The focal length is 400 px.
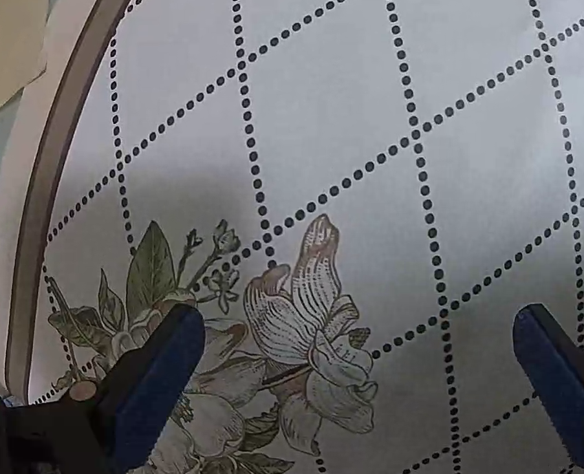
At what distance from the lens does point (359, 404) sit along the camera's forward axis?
0.14 meters

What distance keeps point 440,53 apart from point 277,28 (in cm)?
5.9

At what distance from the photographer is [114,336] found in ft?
0.52

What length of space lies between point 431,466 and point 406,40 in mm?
170

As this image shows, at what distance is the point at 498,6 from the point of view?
4.43 inches

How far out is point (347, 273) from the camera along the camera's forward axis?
13.6 centimetres

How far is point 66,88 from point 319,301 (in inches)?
5.54

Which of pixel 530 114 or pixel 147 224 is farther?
pixel 147 224

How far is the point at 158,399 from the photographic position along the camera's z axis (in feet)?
0.29

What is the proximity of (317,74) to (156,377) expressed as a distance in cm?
10.7

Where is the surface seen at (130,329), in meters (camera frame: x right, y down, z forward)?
(-0.069, 0.040, 0.156)

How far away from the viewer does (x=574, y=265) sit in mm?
121

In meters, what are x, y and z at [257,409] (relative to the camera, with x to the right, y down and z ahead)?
(-0.016, 0.069, 0.150)

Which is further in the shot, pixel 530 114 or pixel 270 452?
pixel 270 452

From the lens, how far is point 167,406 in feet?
0.31

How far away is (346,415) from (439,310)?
0.182ft

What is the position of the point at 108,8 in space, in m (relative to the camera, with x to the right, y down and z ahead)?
(-0.085, -0.095, 0.140)

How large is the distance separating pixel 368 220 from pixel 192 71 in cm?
8.5

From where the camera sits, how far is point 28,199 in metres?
0.16

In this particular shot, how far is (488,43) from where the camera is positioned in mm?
116
